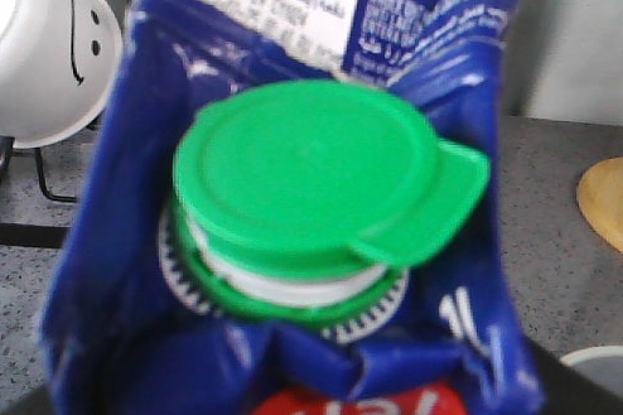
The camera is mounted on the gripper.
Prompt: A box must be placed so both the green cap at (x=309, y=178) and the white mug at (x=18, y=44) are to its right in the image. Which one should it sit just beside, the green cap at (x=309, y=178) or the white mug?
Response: the white mug

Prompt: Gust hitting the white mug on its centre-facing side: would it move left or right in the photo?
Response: left

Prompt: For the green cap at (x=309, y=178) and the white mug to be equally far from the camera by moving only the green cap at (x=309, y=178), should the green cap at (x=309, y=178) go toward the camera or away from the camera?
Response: away from the camera

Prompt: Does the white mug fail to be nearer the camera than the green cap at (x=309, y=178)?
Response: yes

